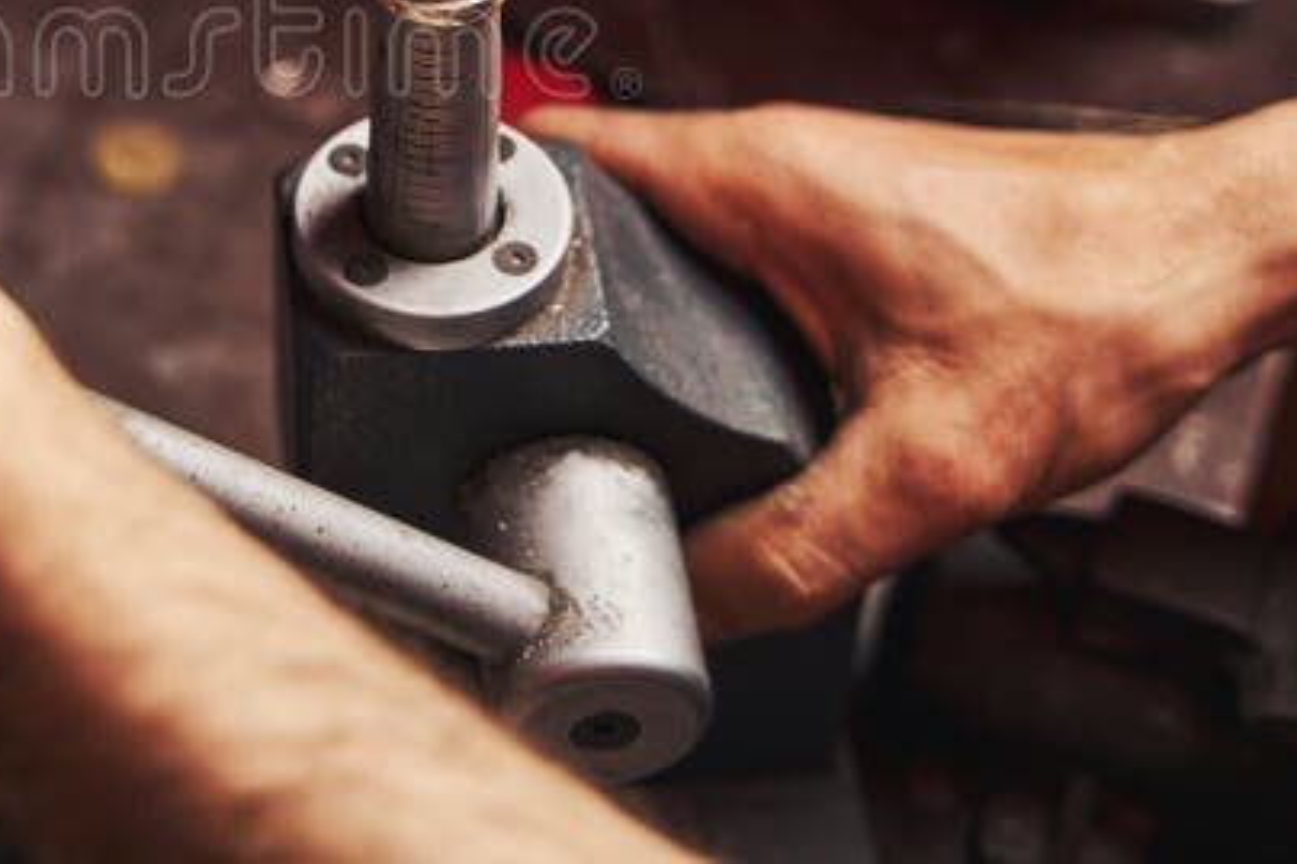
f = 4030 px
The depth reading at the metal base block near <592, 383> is 24.5 inches.
